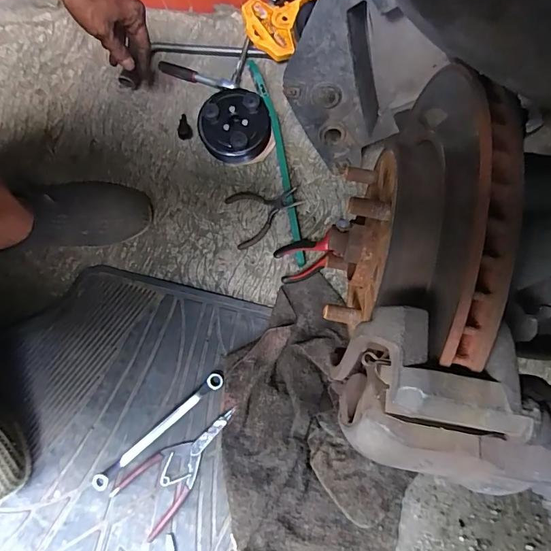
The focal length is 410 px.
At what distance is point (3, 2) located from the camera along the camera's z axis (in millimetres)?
710

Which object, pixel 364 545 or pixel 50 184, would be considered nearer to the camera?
pixel 364 545

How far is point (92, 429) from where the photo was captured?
0.606m

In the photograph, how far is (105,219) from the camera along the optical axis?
59.5 cm

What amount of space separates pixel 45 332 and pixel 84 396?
0.108 meters

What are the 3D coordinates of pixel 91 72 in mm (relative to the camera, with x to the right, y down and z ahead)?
(-312, -347, 683)

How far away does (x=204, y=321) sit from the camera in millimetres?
623

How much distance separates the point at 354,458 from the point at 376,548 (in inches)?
4.44

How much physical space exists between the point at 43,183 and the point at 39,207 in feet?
0.323

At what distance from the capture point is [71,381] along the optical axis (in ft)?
2.035

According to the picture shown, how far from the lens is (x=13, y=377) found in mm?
619

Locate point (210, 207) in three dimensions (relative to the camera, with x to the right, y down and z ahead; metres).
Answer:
(-0.103, -0.111, 0.650)

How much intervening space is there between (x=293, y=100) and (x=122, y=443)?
53.4 centimetres

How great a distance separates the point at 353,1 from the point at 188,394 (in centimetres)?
54.2

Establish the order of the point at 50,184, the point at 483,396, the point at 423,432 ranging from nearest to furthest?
the point at 483,396, the point at 423,432, the point at 50,184

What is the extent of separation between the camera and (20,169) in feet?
2.146

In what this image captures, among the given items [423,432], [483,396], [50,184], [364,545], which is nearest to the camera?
[483,396]

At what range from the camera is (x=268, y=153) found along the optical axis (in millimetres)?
652

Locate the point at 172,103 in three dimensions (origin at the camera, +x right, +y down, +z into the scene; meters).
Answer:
(-0.173, -0.291, 0.673)

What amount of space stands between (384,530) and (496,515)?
156 mm

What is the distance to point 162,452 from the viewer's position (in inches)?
23.32

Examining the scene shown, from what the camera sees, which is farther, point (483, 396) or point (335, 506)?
point (335, 506)
